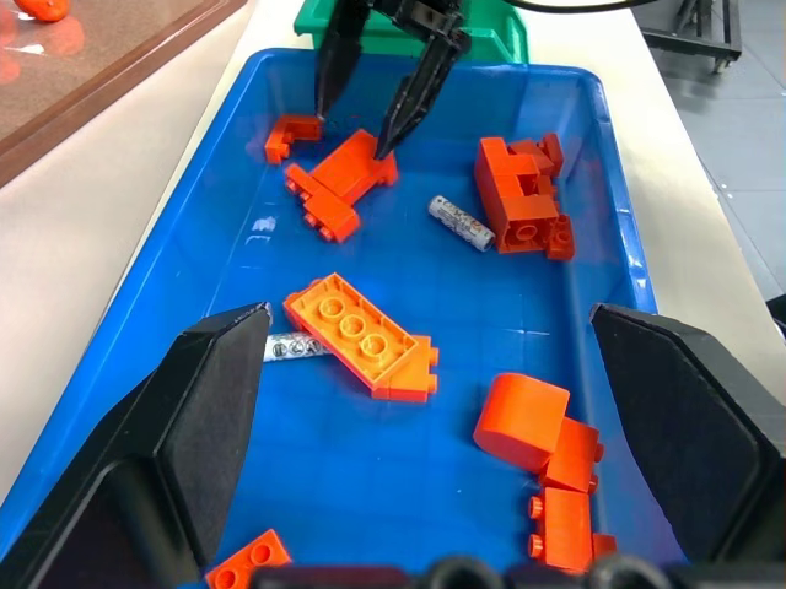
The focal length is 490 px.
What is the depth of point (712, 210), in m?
0.315
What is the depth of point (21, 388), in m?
0.240
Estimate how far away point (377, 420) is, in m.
0.222
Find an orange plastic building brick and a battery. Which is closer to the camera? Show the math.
Orange plastic building brick: at (522, 416), depth ≈ 19.2 cm
Battery: at (457, 220), depth ≈ 27.9 cm
Comparison: 19.2 < 27.9
Closer: orange plastic building brick
